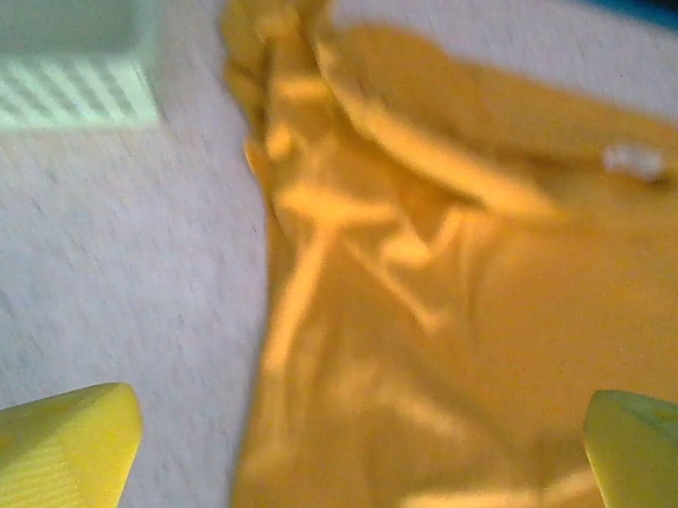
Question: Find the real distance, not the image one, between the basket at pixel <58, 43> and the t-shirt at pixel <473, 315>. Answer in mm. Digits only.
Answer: 326

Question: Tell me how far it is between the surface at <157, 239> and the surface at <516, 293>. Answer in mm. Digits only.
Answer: 241

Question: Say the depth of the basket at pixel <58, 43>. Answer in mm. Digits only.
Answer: 298

